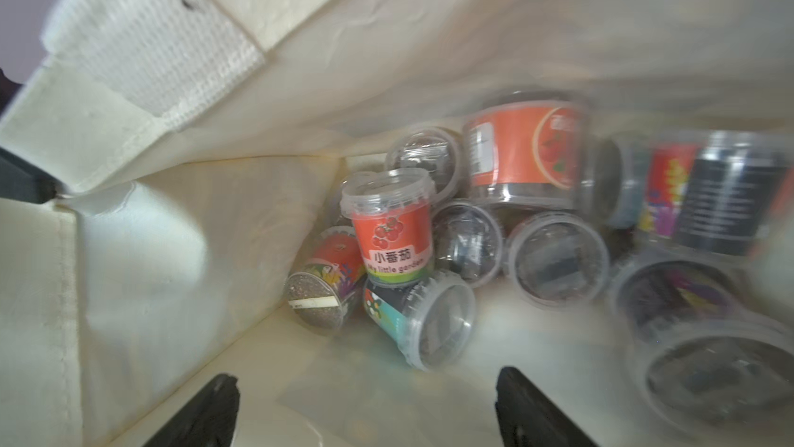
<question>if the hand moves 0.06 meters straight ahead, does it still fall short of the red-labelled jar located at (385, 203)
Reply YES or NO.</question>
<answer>YES</answer>
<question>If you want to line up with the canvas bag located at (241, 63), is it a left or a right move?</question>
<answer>left</answer>
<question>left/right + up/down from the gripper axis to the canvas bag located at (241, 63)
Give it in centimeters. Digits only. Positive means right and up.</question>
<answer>[-3.5, 8.3]</answer>
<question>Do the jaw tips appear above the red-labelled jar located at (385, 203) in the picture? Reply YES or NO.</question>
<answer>NO</answer>
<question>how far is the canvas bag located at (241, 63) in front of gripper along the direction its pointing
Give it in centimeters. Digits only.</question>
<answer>2.9</answer>
